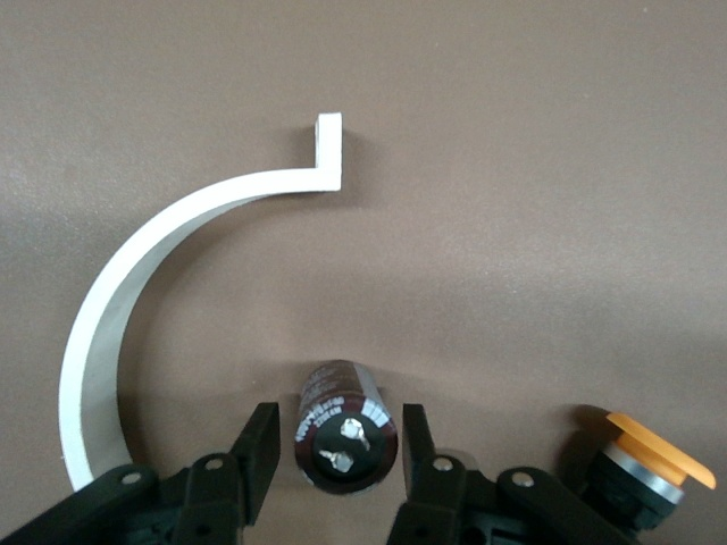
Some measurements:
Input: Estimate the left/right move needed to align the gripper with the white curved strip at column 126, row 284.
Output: left by 6.7cm
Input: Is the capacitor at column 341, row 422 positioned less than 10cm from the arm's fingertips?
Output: yes
